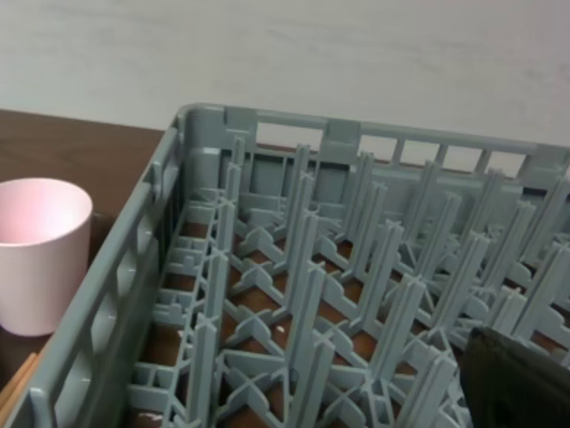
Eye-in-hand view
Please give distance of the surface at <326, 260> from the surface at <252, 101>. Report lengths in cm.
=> approximately 25.8 cm
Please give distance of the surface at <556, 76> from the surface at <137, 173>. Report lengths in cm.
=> approximately 48.9 cm
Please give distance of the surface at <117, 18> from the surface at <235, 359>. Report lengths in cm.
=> approximately 44.3 cm
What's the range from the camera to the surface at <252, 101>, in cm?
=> approximately 59.5 cm
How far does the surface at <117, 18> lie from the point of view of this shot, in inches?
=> approximately 21.4 in
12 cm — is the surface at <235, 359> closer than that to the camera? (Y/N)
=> N
